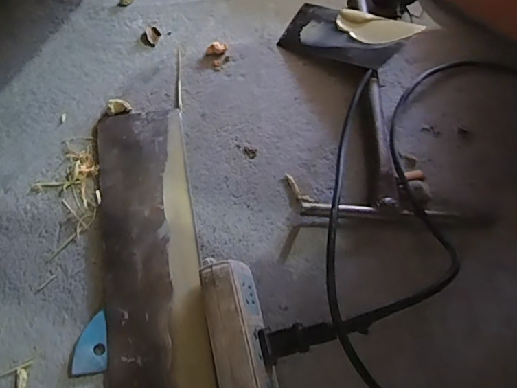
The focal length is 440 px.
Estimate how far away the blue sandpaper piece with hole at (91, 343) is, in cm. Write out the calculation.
Edge pixels: (100, 310), (97, 374)
Real size ≈ 5.6 cm
Size in pixels = sqrt((100 - 97)^2 + (374 - 310)^2) = 64 px
Distance = focal length * real size / size in pixels = 440 * 5.6 / 64 = 38.5 cm
